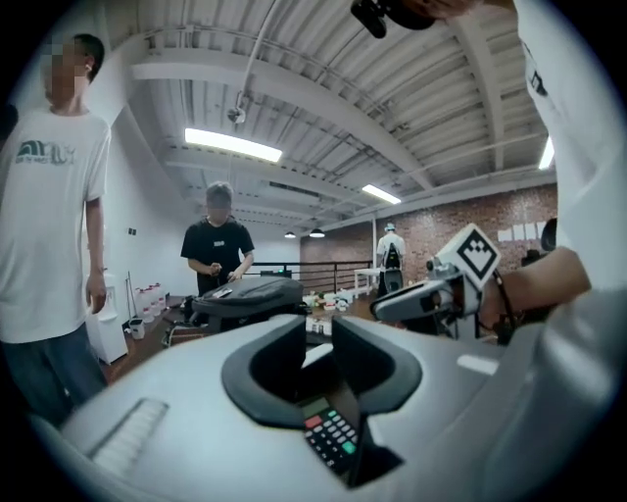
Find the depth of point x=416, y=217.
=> It's roughly 334.6 cm from the lens.
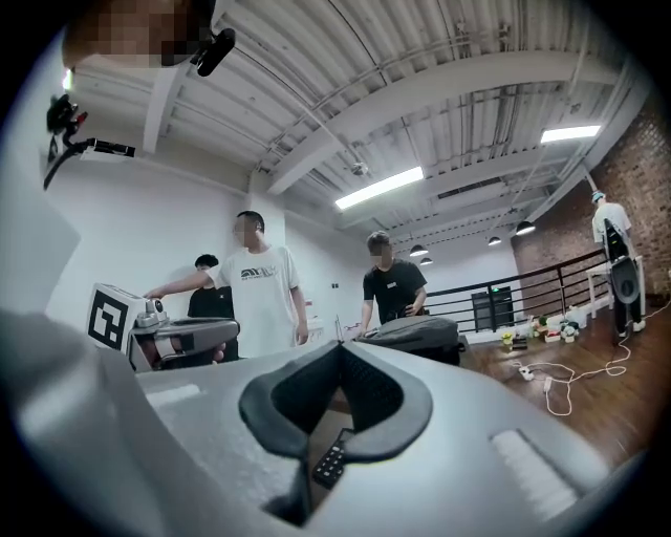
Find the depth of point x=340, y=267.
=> It's roughly 316.8 cm from the lens.
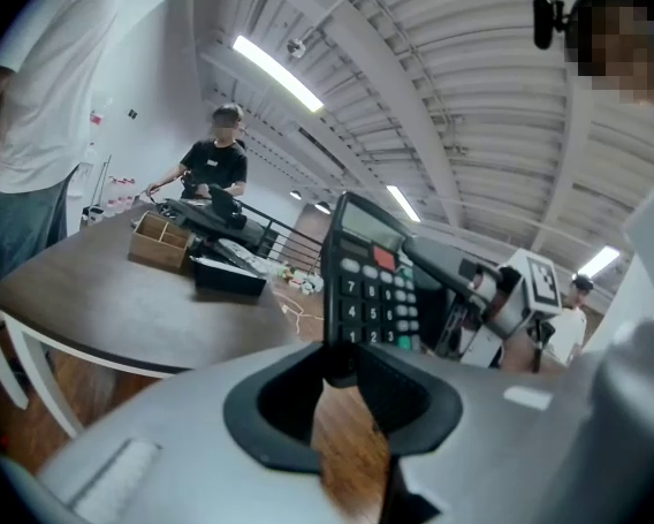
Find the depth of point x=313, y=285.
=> It's roughly 345.5 cm from the lens.
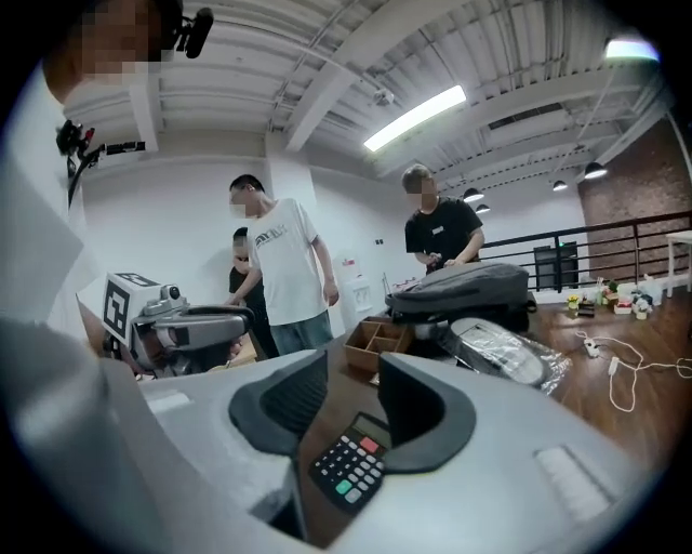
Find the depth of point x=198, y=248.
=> It's roughly 127.1 cm from the lens.
